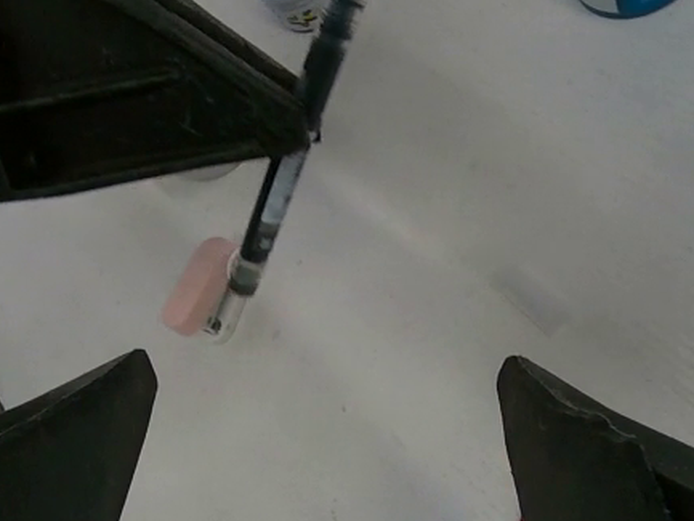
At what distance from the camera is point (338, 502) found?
0.329 meters

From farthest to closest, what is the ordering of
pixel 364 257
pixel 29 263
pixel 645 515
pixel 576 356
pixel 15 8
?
pixel 29 263
pixel 364 257
pixel 576 356
pixel 15 8
pixel 645 515

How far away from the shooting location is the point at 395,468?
31.9 cm

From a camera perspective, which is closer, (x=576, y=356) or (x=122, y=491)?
(x=122, y=491)

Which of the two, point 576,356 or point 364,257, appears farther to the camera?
point 364,257

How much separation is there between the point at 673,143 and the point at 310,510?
0.263 meters

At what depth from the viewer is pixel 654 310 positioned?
282 millimetres

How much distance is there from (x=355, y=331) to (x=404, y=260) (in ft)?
0.159

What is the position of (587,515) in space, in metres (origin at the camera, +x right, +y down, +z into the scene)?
(0.037, 0.039, 0.094)

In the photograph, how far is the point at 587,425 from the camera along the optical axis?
0.098 meters

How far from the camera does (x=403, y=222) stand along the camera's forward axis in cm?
35.8

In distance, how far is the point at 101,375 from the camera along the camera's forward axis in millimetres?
123

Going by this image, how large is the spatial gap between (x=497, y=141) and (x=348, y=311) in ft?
0.408

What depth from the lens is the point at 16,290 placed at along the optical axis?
20.39 inches

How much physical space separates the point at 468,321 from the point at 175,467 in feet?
0.683

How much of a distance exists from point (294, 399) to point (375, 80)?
0.658ft

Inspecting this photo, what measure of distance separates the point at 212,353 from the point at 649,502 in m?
0.347

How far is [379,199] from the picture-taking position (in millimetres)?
370

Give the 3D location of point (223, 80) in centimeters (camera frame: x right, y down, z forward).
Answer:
(-3.2, -4.6, 16.5)

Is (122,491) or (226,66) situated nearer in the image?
(122,491)

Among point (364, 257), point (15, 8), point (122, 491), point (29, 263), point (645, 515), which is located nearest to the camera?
point (645, 515)

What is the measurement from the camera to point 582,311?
0.297m

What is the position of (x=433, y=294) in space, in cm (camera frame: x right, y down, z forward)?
(4.6, 1.8, 33.6)
